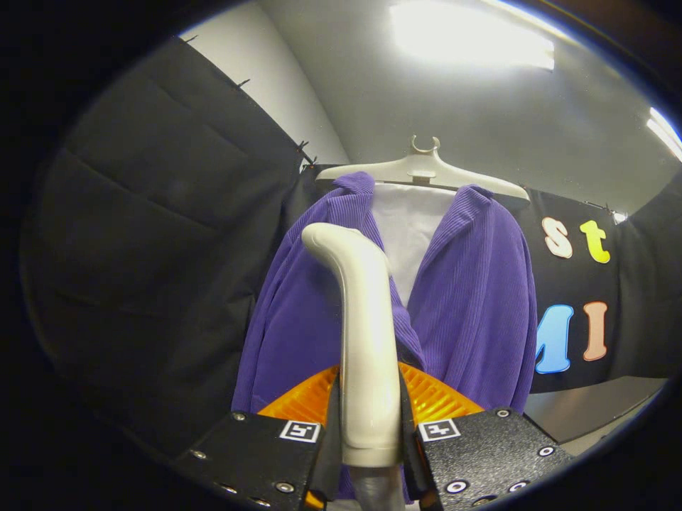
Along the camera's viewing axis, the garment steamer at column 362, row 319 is 4.9 in out.
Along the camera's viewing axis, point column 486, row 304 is 8.6 in out.
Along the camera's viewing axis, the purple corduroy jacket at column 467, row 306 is 8.7 in out.
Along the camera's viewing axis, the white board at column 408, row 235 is 11.8 in out.
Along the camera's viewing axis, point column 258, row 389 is 9.2 in out.
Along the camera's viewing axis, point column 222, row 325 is 27.1 in out.
